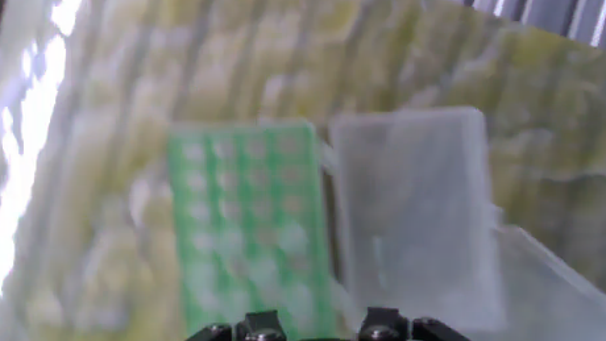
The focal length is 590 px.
I'm checking: the point at (432, 107) further than 180 millimeters from the camera? (Y/N)
Y

Report the depth value at the point at (528, 3). Reply in plain English.
Estimated at 438 millimeters.

how far is it the point at (432, 107) to the point at (445, 69)
Reply in plain English.
roughly 30 millimeters

please estimate depth for the point at (445, 69)
Reply in plain English.
About 439 millimeters.

